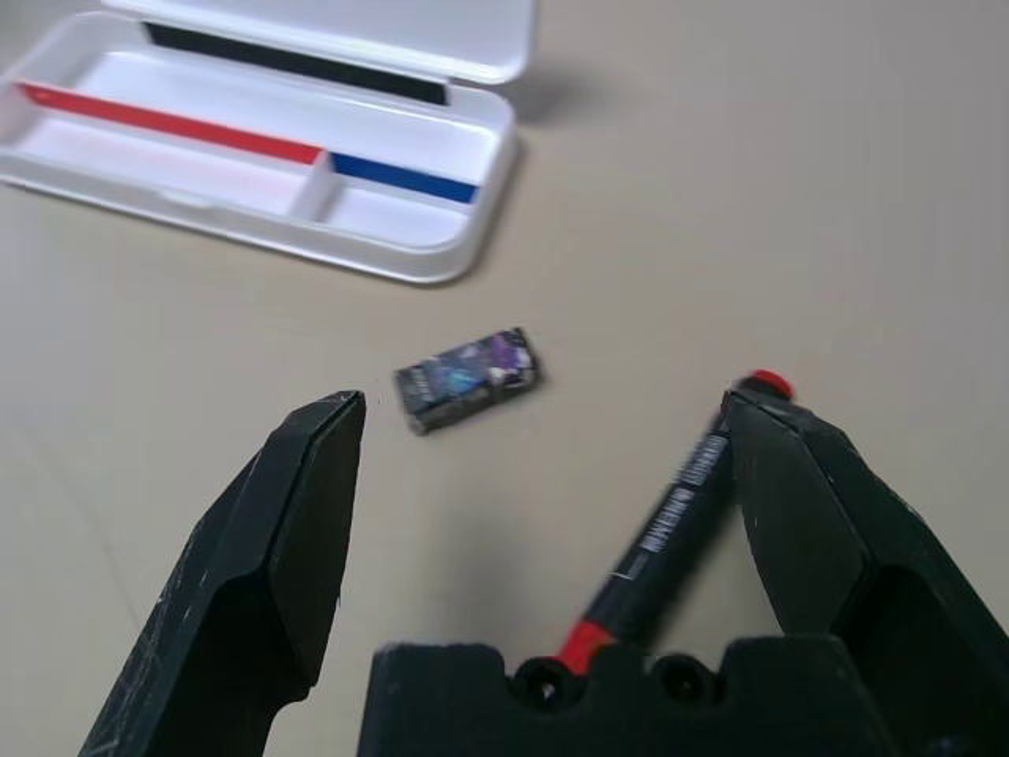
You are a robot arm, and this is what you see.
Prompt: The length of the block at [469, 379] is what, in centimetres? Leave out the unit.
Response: 4.3

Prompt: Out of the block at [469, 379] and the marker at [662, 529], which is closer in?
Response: marker

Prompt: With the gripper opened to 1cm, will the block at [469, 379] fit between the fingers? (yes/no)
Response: No

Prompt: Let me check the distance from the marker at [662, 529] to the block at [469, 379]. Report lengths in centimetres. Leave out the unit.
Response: 6.8

